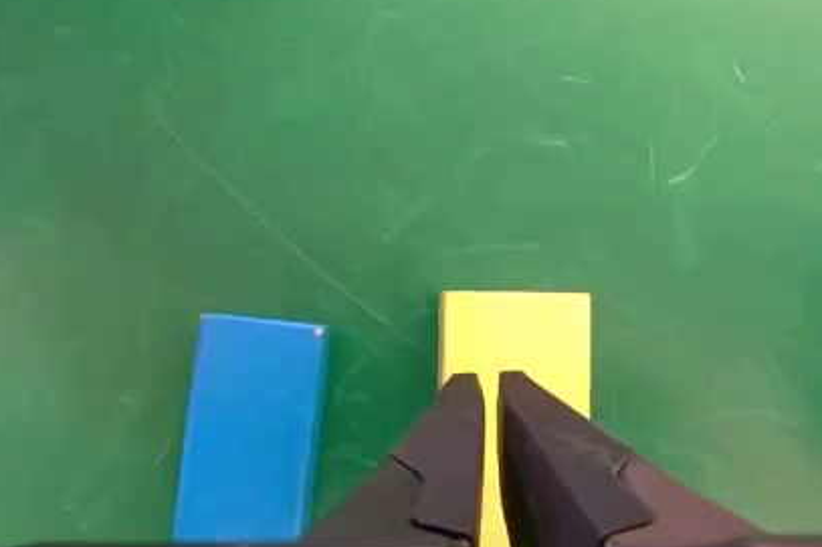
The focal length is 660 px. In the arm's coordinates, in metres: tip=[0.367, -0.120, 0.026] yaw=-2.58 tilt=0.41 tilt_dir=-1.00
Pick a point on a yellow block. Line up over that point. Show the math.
Yellow block: at (518, 334)
Going straight down, the gripper lands at: (486, 386)
Gap right in the picture ~ 0.005 m
Gap up in the picture ~ 0.012 m
Picture right, in the arm's axes = (cos(yaw), sin(yaw)) = (cos(-2.58), sin(-2.58)) = (-0.846, -0.533)
Picture up, in the arm's axes = (-sin(yaw), cos(yaw)) = (0.533, -0.846)
Move = gap right * picture right + gap up * picture up = 0.005 * (-0.846, -0.533) + 0.012 * (0.533, -0.846) = (0.002, -0.013) m
New position = tip + move = (0.367, -0.120) + (0.002, -0.013) = (0.369, -0.133) m
Distance to move = sqrt(0.002**2 + (-0.013)**2) = 0.013 m
Lined up before moving (within 0.02 m)? 0.013 < 0.02, so yes
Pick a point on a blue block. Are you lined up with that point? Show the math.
Blue block: at (251, 428)
Going straight down, the gripper lands at: (486, 386)
Gap right in the picture ~ -0.046 m
Gap up in the picture ~ -0.006 m
Picture right, in the arm's axes = (cos(yaw), sin(yaw)) = (cos(-2.58), sin(-2.58)) = (-0.846, -0.533)
Picture up, in the arm's axes = (-sin(yaw), cos(yaw)) = (0.533, -0.846)
Move = gap right * picture right + gap up * picture up = -0.046 * (-0.846, -0.533) + (-0.006) * (0.533, -0.846) = (0.036, 0.030) m
New position = tip + move = (0.367, -0.120) + (0.036, 0.030) = (0.403, -0.090) m
Distance to move = sqrt(0.036**2 + 0.030**2) = 0.047 m
Lined up (within 0.02 m)? 0.047 >= 0.02, so no
